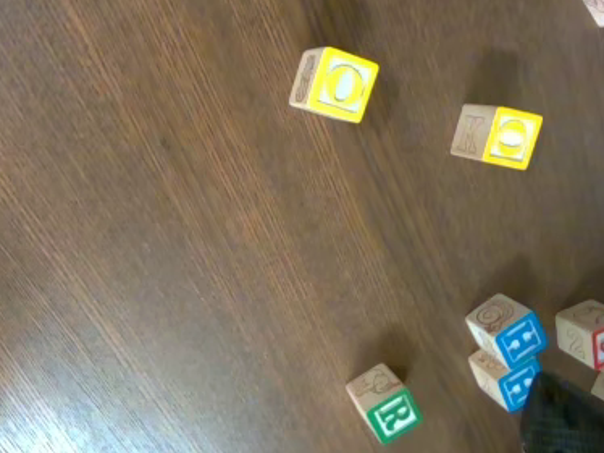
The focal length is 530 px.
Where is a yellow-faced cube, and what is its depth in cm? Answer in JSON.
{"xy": [335, 81], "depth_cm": 25.7}
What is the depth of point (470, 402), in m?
0.37
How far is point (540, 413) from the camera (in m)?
0.09
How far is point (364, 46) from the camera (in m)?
0.29
